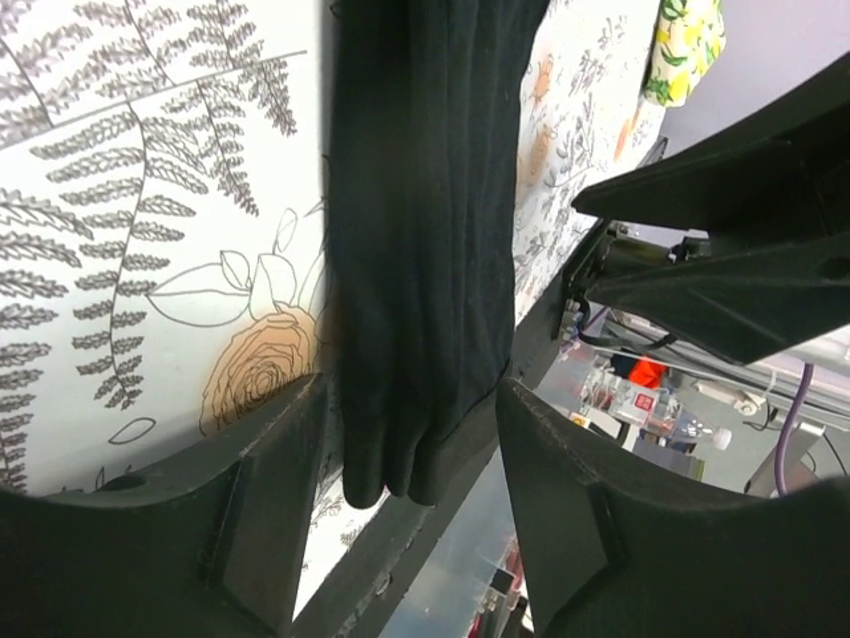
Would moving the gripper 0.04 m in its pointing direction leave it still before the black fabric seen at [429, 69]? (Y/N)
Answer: N
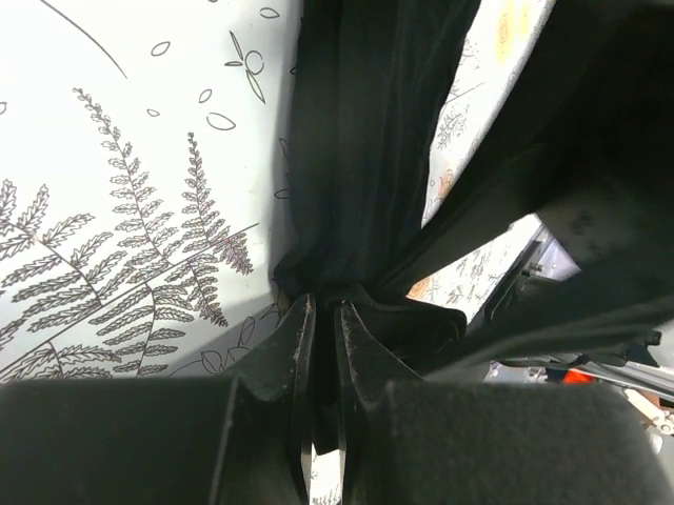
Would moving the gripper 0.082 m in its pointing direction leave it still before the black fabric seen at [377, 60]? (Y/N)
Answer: N
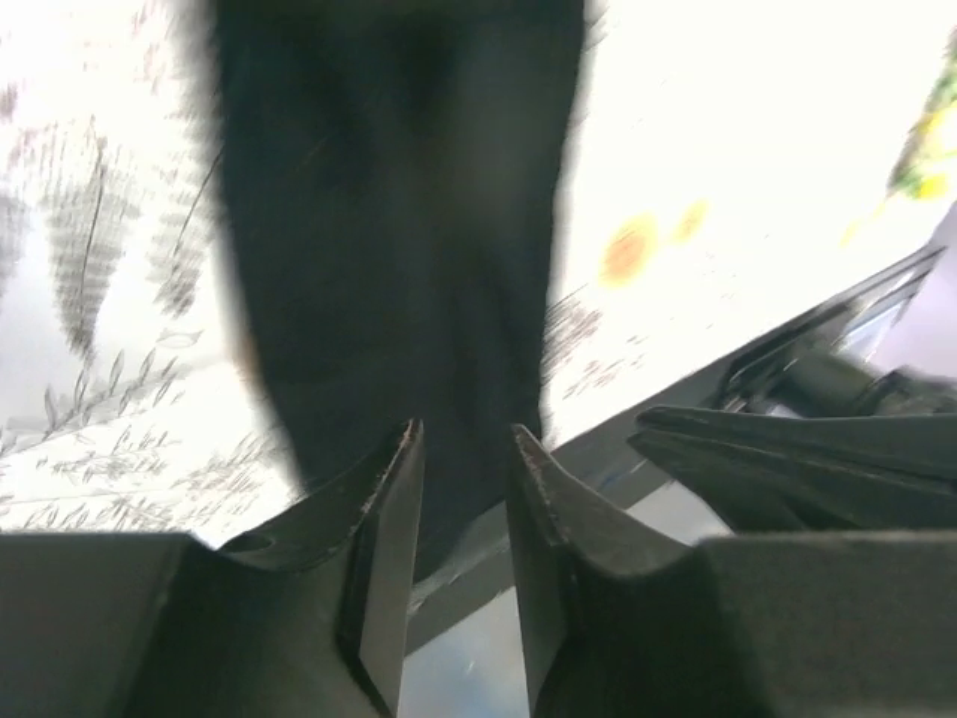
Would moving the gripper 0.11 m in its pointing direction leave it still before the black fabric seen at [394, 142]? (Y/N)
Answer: N
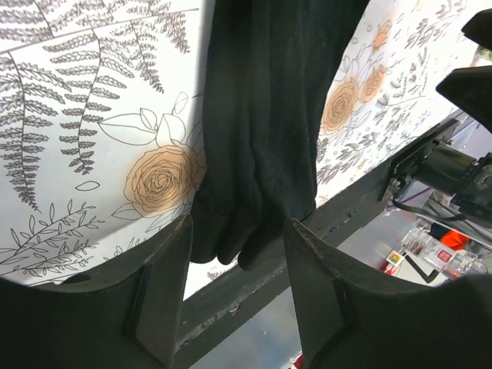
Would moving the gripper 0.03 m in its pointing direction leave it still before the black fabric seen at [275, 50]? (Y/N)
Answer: Y
